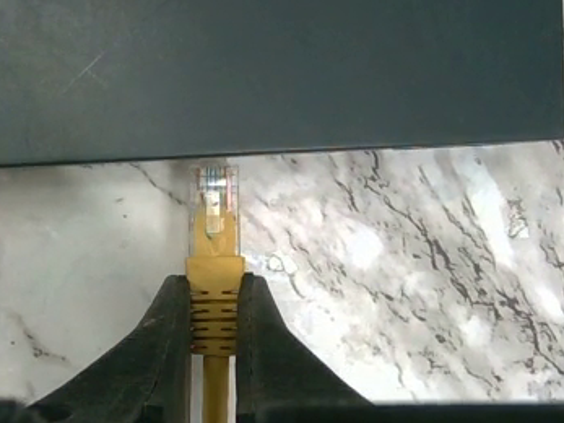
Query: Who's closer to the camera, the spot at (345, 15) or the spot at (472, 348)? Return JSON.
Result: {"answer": "spot at (345, 15)"}
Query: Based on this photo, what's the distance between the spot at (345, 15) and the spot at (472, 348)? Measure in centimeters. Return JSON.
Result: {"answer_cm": 9.8}
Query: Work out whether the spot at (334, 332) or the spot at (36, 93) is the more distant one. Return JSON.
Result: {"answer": "spot at (334, 332)"}
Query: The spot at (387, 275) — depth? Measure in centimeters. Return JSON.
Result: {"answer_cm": 17.1}
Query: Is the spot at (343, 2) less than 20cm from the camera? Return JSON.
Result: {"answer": true}
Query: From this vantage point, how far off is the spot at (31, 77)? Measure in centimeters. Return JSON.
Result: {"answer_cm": 12.0}
